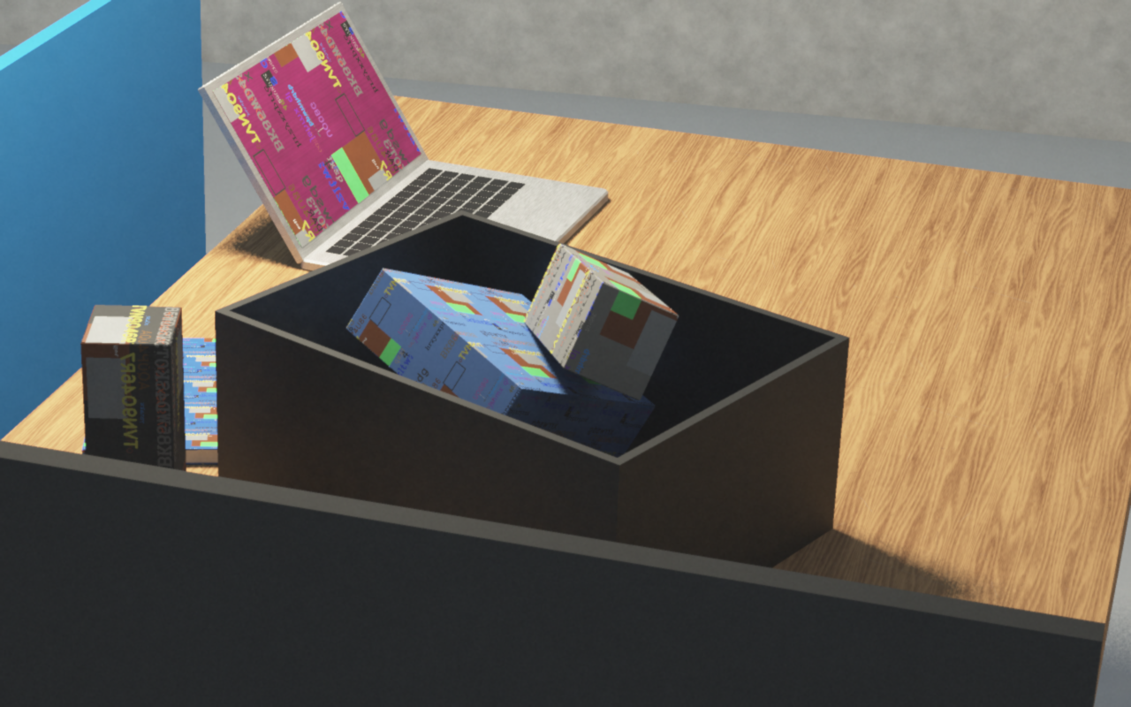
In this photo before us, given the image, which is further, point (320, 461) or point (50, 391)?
point (50, 391)

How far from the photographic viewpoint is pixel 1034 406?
2.345m

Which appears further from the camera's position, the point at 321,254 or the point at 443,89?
the point at 443,89

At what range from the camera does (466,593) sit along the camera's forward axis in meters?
1.462

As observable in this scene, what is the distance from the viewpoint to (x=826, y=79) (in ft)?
18.024

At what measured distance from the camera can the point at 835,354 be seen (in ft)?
6.689

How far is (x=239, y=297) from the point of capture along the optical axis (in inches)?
98.72

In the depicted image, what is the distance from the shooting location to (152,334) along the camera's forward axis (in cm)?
194.1

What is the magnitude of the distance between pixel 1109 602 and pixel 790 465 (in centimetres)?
26.9

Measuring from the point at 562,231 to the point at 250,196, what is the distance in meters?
2.395

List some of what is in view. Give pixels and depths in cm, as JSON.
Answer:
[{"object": "box", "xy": [489, 358], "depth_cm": 200.0}]

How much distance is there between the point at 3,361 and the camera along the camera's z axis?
107.46 inches

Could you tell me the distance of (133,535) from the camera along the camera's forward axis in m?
1.509

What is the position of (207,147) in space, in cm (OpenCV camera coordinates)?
(-71.6, -41.2, 521.4)

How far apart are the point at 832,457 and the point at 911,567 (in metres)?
0.107

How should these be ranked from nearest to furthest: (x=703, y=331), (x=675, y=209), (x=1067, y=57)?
(x=703, y=331)
(x=675, y=209)
(x=1067, y=57)

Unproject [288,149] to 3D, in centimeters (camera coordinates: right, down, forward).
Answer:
(-27.8, -20.4, 261.6)

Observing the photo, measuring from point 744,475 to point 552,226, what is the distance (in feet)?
2.441
